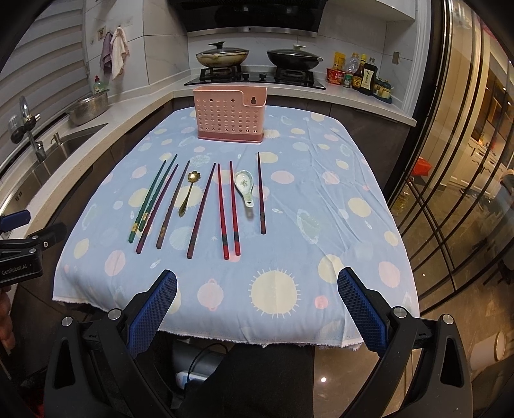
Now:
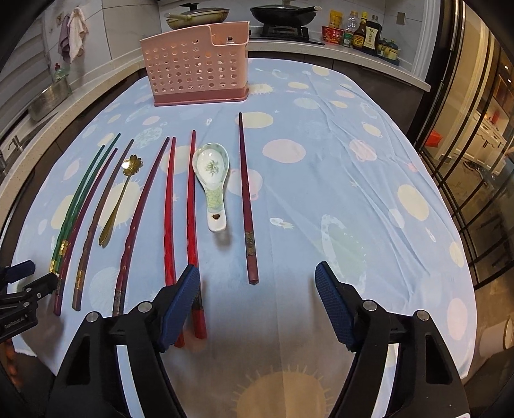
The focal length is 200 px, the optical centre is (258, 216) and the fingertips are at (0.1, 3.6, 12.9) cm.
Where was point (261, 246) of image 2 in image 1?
[267, 219]
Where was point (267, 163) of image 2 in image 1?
[273, 183]
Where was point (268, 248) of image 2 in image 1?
[271, 220]
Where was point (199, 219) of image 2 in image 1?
[238, 206]
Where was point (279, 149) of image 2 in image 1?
[280, 176]
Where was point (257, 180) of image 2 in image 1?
[267, 191]
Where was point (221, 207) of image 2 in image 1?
[250, 199]
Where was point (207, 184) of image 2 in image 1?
[242, 191]
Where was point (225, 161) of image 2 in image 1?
[251, 181]
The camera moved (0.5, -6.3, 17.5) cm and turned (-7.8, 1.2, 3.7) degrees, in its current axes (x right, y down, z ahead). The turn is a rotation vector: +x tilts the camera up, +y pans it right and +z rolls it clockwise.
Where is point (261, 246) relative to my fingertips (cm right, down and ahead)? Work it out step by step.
Match in image 1: (267, 219)
Lens distortion: small
Without the rotation = (267, 219) rotated by (7.8, -1.2, -3.7) degrees = (262, 191)
Shift in y = 191 - 246 = -55 px
Pixels from centre = 191 - 216 = -25 px
Depth = (focal length * move down - pixels from centre * move ahead) / shift = (200 * (-6.3) - (-25) * 17.5) / (-55) = (-1260 - (-437.5)) / (-55) = -822.5 / (-55) = 15.0 cm
Right of the camera = (x - centre x) * depth / focal length = (261 - 258) * 15.0 / 200 = 0.2 cm
Down from the camera = (y - centre y) * depth / focal length = (246 - 216) * 15.0 / 200 = 2.2 cm
From the fingertips = (right, down, depth) - fingertips = (0.2, 2.2, 15.0) - (0.1, 3.6, 12.9) = (0.1, -1.4, 2.1) cm
Between the fingers? no
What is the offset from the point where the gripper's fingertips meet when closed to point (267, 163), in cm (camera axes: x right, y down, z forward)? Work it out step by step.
Match in image 1: (273, 183)
Lens distortion: too large to triangulate
Depth by eye ≈ 20.5 cm
Right of the camera ≈ 1.0 cm
Down from the camera ≈ -5.6 cm
From the fingertips = (right, down, depth) - fingertips = (1.0, -5.6, 20.5) - (0.1, 3.6, 12.9) = (0.9, -9.2, 7.6) cm
Between the fingers? no
